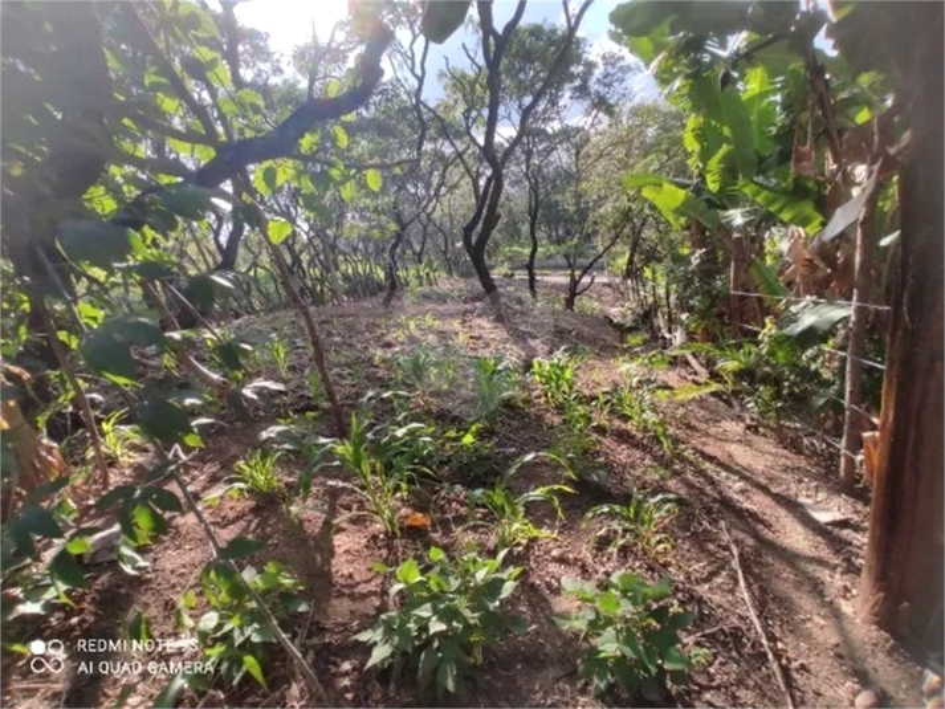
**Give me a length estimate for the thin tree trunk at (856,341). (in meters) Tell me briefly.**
1.54 m end to end.

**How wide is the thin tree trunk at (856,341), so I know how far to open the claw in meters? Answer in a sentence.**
It's about 0.08 m across.

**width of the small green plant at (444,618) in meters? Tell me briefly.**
0.41 m

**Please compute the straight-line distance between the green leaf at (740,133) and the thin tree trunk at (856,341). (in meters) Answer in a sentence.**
It comes to 1.74 m.

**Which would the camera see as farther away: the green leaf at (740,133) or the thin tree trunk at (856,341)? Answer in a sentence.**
It would be the green leaf.

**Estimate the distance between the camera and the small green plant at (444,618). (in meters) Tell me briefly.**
1.66 m, roughly.

